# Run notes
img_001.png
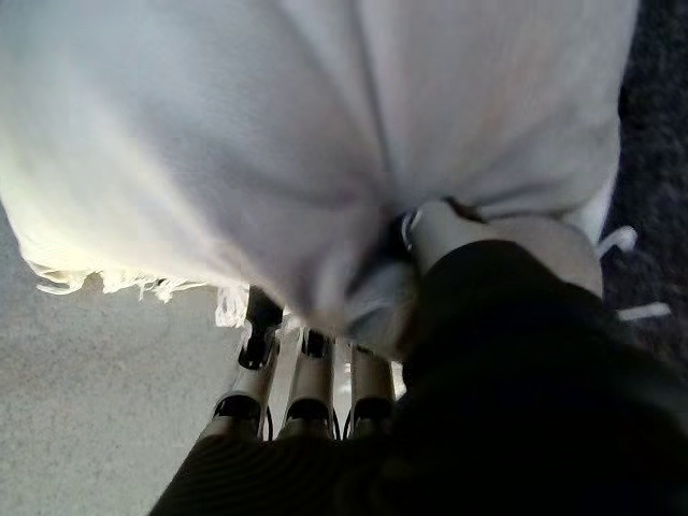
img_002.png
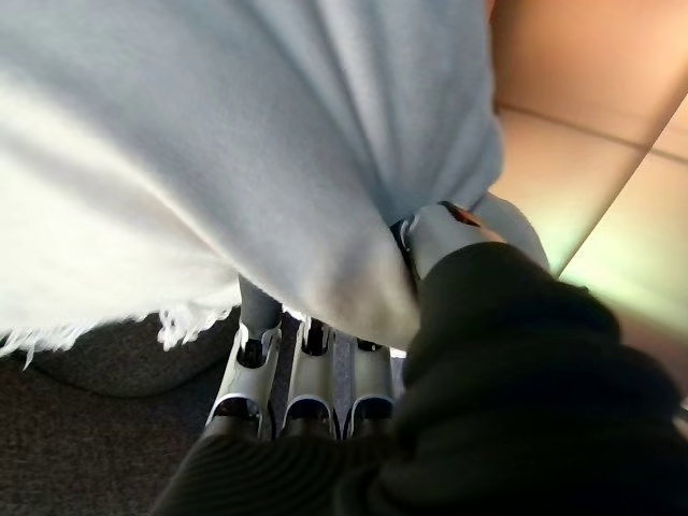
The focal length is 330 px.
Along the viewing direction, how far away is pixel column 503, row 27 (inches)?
Maybe 30.7in.
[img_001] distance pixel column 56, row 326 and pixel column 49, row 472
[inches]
~5.2in
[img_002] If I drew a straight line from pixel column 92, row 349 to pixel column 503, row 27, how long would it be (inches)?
It's about 41.1in.
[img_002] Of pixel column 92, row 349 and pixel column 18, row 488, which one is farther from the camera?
Pixel column 92, row 349 is further away.
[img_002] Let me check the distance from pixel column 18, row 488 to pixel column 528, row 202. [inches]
It's about 43.8in.
